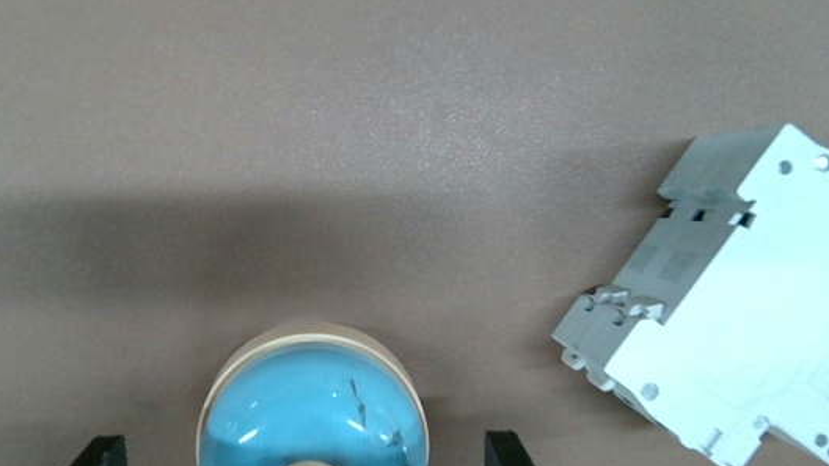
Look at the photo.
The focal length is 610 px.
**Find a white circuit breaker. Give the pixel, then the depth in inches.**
(719, 316), 5in

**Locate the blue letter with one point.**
blue letter not found

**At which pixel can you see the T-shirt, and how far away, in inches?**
no T-shirt in view

